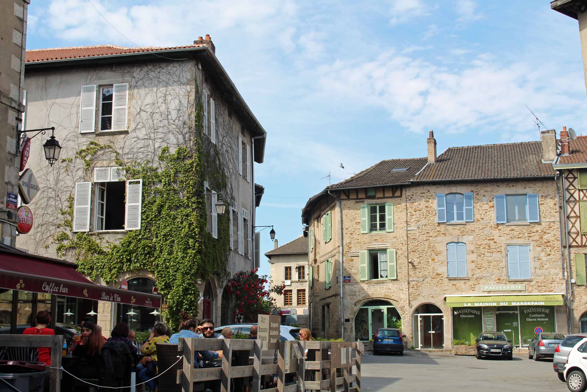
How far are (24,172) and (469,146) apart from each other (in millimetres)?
27316

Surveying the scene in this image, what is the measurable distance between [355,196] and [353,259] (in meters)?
3.14

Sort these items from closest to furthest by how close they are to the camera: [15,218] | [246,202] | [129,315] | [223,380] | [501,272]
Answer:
[223,380] < [15,218] < [129,315] < [246,202] < [501,272]

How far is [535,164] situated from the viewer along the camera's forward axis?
3147 cm

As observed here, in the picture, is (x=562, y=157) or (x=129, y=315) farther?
(x=562, y=157)

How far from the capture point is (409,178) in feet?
105

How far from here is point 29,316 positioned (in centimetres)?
1315

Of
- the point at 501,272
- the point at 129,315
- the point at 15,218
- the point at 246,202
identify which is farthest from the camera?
the point at 501,272

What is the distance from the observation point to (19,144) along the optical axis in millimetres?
12203

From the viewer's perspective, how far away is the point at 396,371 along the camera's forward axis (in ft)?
60.4

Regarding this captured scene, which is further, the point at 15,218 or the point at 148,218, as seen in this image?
the point at 148,218

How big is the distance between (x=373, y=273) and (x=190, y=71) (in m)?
17.2

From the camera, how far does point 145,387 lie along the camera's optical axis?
9234 mm

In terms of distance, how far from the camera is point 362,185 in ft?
106

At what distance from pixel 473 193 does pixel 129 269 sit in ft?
62.7

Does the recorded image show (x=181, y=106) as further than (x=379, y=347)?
No

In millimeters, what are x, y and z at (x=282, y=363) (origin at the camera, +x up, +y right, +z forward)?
(-2236, -152, 8656)

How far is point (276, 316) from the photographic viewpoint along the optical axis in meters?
8.59

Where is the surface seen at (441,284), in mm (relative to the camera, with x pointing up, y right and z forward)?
(-4236, 7093, 30984)

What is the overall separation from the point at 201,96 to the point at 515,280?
1866cm

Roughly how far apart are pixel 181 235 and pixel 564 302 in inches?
781

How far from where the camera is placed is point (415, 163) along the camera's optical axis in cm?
3516

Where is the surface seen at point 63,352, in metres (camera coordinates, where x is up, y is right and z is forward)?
(-2.76, -4.06, 11.41)
